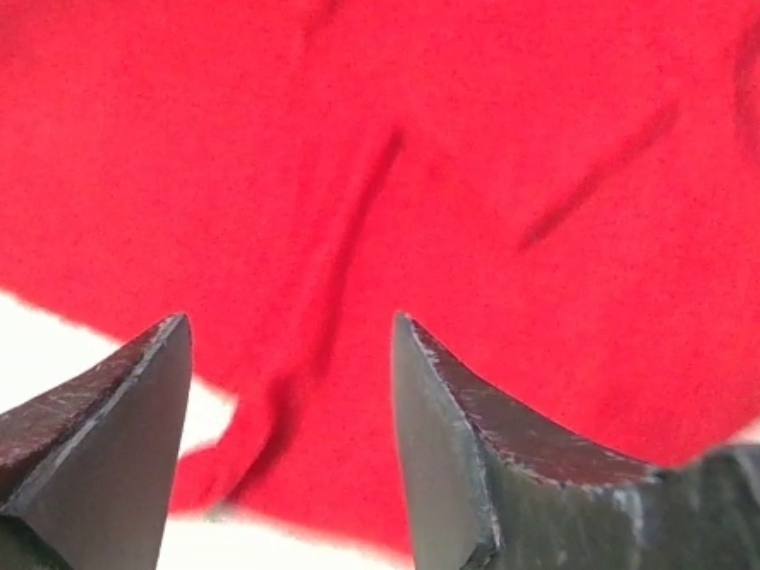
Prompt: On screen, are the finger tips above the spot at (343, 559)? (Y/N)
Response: Y

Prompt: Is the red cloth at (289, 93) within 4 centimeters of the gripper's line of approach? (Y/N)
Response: N

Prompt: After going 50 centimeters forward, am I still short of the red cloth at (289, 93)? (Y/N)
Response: N

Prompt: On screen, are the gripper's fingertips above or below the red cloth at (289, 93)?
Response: below

